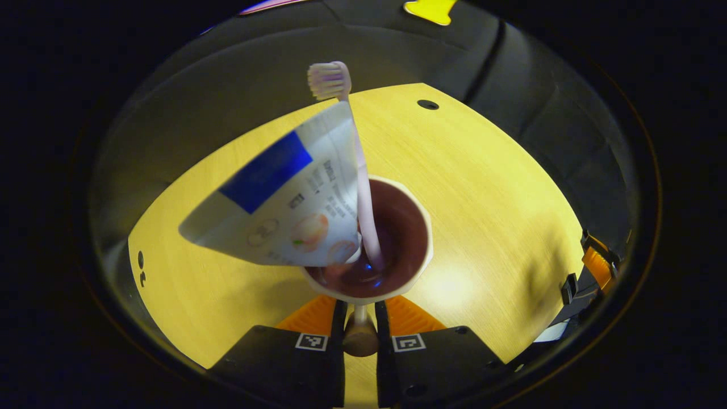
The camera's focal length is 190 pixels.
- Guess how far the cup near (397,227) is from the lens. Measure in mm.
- It's 126 millimetres away.
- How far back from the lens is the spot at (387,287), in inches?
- Roughly 4 inches.
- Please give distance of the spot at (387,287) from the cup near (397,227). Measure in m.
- approx 0.05 metres
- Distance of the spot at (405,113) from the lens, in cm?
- Looks like 33 centimetres.
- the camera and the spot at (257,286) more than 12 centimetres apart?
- yes
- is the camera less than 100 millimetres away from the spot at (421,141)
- no
